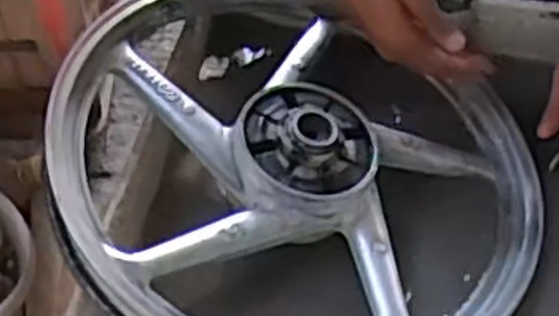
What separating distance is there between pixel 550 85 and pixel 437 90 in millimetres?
107

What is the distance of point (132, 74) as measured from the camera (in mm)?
829

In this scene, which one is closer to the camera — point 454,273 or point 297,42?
point 454,273

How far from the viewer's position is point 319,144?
2.558 feet

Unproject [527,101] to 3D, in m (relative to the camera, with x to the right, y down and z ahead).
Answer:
(0.239, -0.054, 0.876)

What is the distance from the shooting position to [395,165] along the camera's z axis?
83.1cm

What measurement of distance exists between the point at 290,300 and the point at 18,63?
345 mm

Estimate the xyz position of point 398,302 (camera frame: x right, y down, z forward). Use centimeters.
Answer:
(9.9, 11.9, 74.8)

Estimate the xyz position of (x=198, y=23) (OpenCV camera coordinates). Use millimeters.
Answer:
(-84, -139, 940)

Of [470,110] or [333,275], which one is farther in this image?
[470,110]

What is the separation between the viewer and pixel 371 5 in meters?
0.800

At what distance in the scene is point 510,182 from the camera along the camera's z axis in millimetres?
842

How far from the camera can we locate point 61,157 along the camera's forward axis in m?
0.744

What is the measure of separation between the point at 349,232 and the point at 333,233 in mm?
24

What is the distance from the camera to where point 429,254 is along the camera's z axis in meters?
0.784

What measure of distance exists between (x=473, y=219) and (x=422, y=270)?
0.080m

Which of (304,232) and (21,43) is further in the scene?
(21,43)

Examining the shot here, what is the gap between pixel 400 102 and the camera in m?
0.925

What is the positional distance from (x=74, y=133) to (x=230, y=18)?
28.7 centimetres

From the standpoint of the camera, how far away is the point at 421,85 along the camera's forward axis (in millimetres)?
928

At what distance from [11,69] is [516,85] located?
1.600 feet
